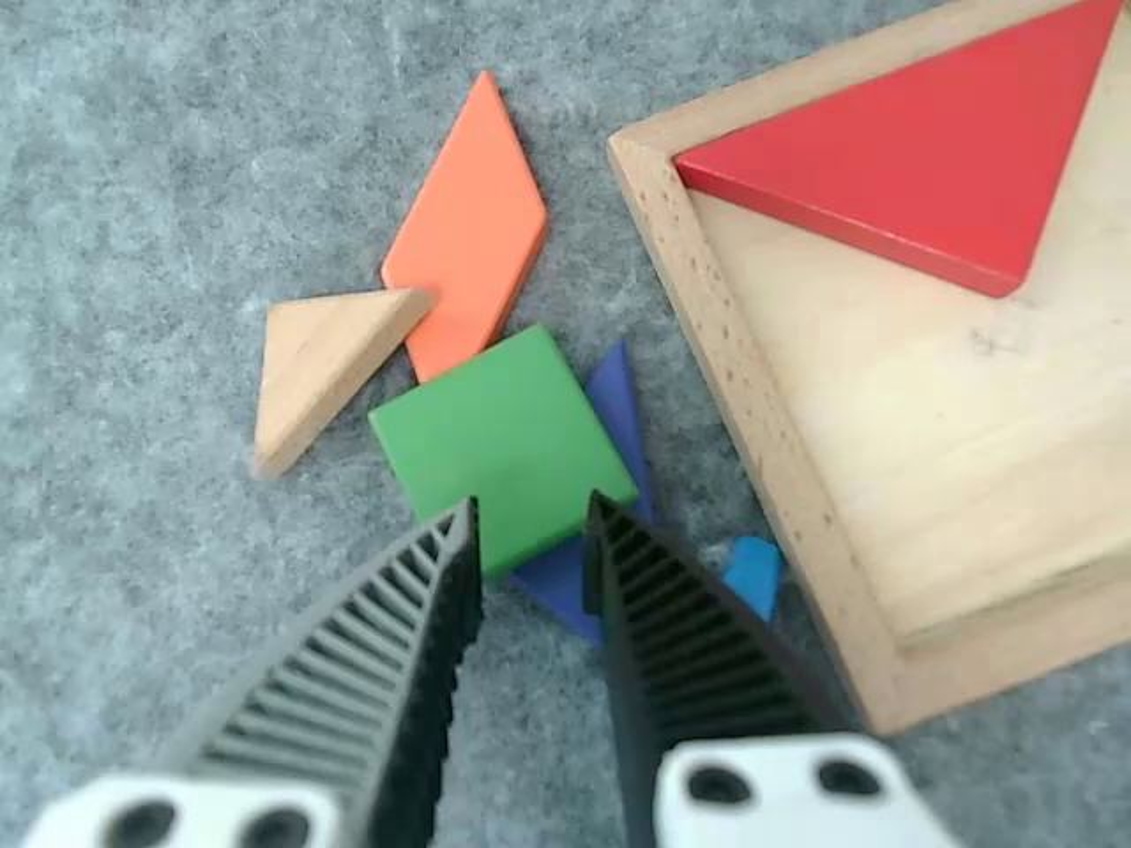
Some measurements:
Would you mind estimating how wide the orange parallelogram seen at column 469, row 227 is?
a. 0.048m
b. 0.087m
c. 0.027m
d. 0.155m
c.
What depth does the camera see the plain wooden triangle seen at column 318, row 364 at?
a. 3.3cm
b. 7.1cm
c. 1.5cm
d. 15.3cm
d.
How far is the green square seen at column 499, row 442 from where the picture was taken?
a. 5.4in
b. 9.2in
a.
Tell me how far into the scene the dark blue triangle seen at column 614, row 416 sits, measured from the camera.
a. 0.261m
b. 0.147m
b.
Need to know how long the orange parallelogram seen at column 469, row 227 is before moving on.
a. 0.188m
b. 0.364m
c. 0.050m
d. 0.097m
c.
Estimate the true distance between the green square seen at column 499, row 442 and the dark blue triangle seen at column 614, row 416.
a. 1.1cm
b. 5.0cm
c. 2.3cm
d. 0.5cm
c.
